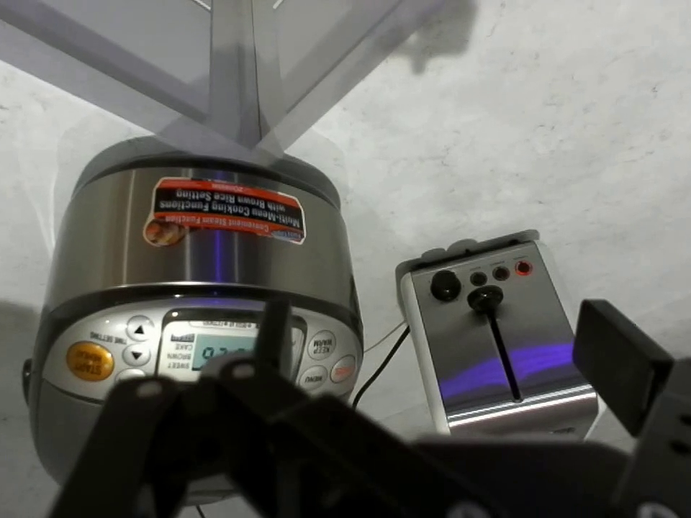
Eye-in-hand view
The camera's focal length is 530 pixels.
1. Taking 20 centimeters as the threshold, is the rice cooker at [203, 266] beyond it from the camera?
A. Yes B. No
A
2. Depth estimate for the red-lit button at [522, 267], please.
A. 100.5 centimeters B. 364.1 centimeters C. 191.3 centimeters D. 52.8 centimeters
D
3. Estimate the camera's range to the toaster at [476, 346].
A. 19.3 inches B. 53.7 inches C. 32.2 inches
A
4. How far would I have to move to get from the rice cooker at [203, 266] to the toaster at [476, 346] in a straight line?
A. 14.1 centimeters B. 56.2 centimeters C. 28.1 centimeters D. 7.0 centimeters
C
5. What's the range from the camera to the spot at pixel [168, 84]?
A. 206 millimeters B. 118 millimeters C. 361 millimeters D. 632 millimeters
C
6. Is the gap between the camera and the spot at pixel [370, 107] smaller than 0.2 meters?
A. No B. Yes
A
